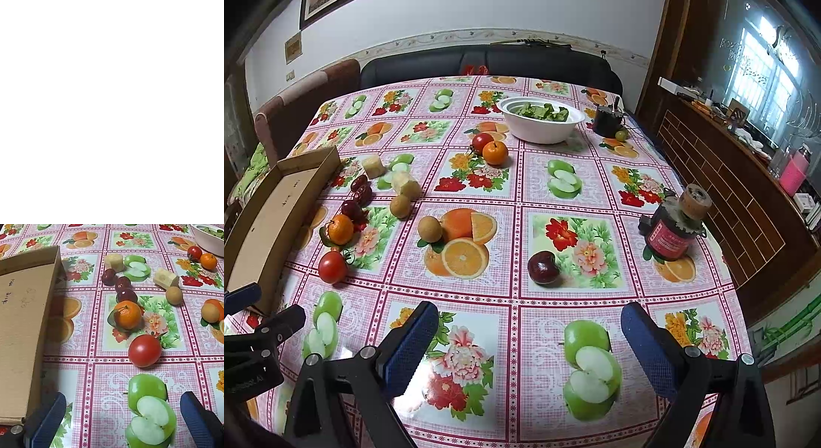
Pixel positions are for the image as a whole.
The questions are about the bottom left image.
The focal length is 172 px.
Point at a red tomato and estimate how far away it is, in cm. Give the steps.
Location: (144, 350)
Edge pixels: (132, 363), (157, 338)
Size in the image = √((157 − 132)² + (363 − 338)²) = 35 px
True size ≈ 3.5 cm
Depth = focal length × true size ÷ size in the image = 172 × 3.5 ÷ 35 = 17.2 cm
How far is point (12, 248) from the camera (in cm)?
33.3
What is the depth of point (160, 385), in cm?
17.2
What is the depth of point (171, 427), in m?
0.15
